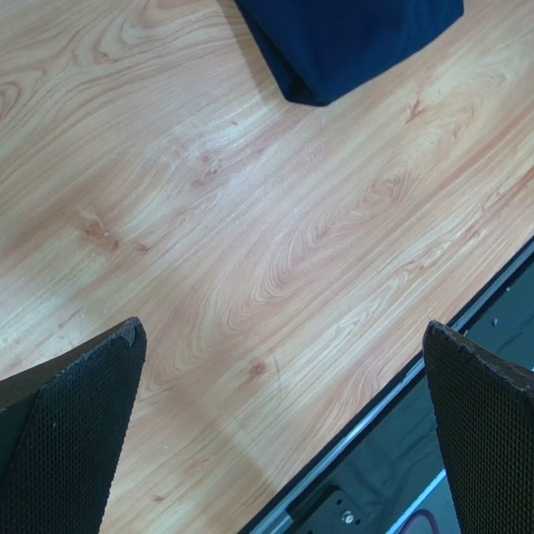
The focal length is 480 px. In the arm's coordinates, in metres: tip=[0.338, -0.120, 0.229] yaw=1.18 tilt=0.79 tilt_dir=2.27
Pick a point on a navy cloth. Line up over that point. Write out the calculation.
Navy cloth: at (332, 41)
Where the gripper would land: (153, 243)
Offset right in the image ~ 0.134 m
Offset up in the image ~ 0.148 m
Image right, in the arm's axes = (cos(yaw), sin(yaw)) = (cos(1.18), sin(1.18)) = (0.381, 0.925)
Image up, in the arm's axes = (-sin(yaw), cos(yaw)) = (-0.925, 0.381)
Move = offset right * image right + offset up * image up = 0.134 * (0.381, 0.925) + 0.148 * (-0.925, 0.381) = (-0.086, 0.180) m
Target = tip + move = (0.338, -0.120) + (-0.086, 0.180) = (0.252, 0.060) m
Length of the move = sqrt((-0.086)**2 + 0.180**2) = 0.199 m
Already lined up (within 0.02 m)? 0.199 >= 0.02, so no
